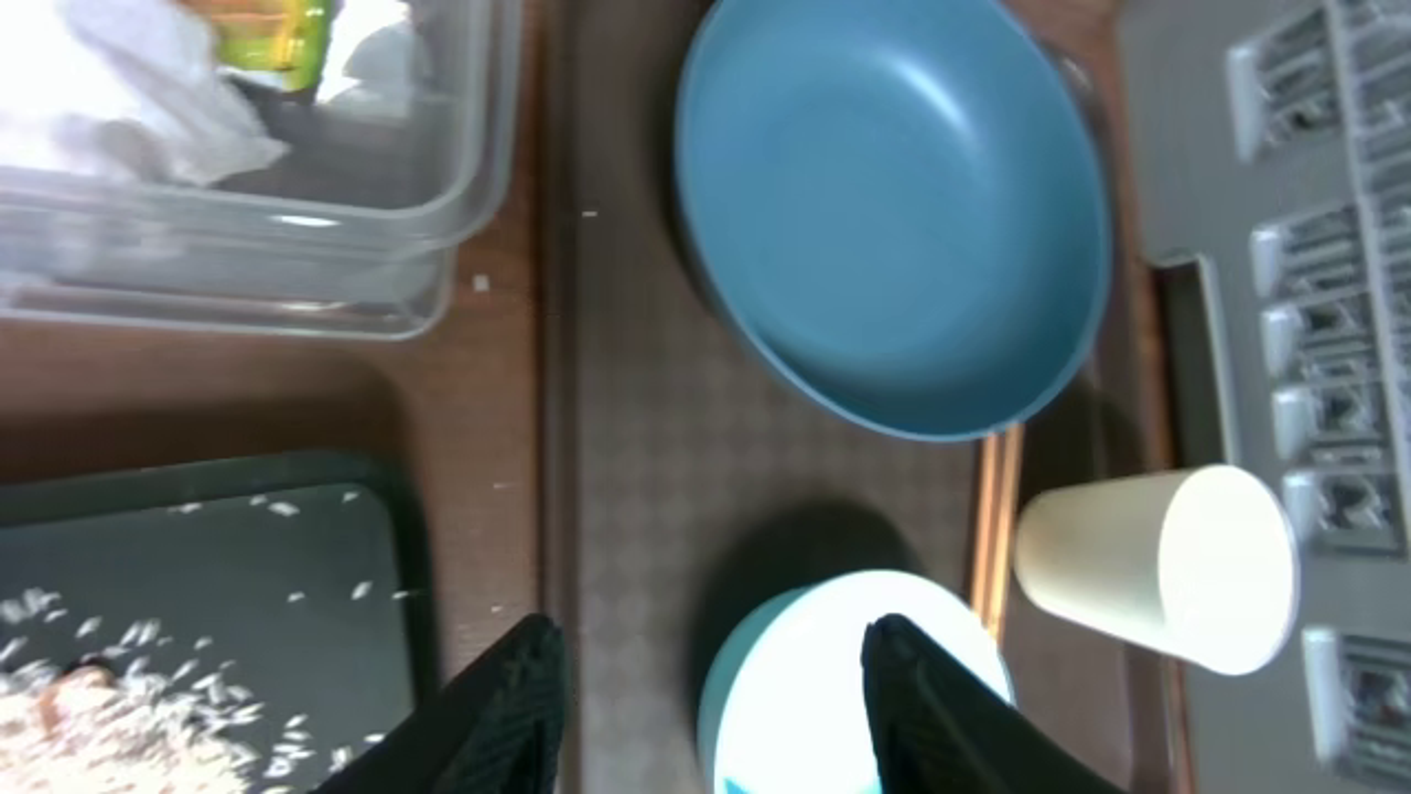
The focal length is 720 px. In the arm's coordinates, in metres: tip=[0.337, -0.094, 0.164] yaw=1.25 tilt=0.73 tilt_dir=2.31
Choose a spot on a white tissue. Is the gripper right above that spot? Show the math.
White tissue: pixel (124, 111)
Spot straight below the gripper: (510, 566)
Error right in the picture: about -0.112 m
Error up in the picture: about 0.120 m
Picture right, in the arm's axes = (cos(yaw), sin(yaw)) = (cos(1.25), sin(1.25)) = (0.315, 0.949)
Picture up, in the arm's axes = (-sin(yaw), cos(yaw)) = (-0.949, 0.315)
Move = error right * picture right + error up * picture up = -0.112 * (0.315, 0.949) + 0.120 * (-0.949, 0.315) = (-0.149, -0.068) m
Target = tip + move = (0.337, -0.094) + (-0.149, -0.068) = (0.188, -0.162) m
Length of the move = sqrt((-0.149)^2 + (-0.068)^2) = 0.164 m
Lined up (within 0.02 m)? 0.164 >= 0.02, so no
